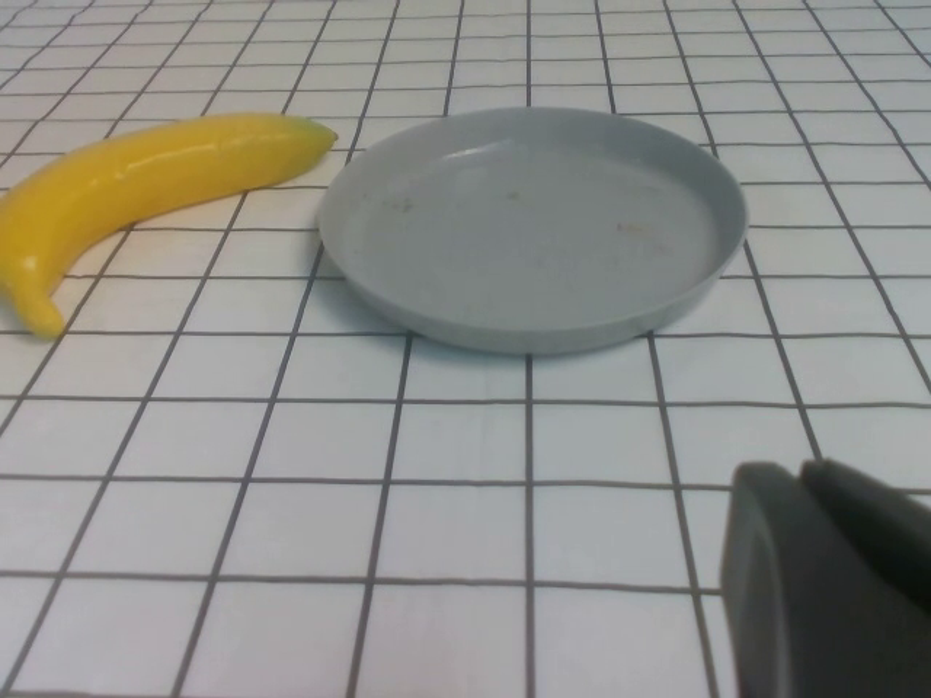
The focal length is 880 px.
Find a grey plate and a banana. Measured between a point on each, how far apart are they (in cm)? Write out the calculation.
Grey plate: pixel (531, 233), depth ≈ 41.5 cm
Banana: pixel (138, 167), depth ≈ 41.1 cm
Offset across the image ≈ 18.4 cm
Depth offset = 41.5 - 41.1 = 0.4 cm
Straight-line distance = √(offset across the image² + depth offset²) = √(18.4² + 0.4²) = 18.4 cm
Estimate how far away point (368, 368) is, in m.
0.353
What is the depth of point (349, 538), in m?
0.288
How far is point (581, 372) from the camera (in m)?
0.345
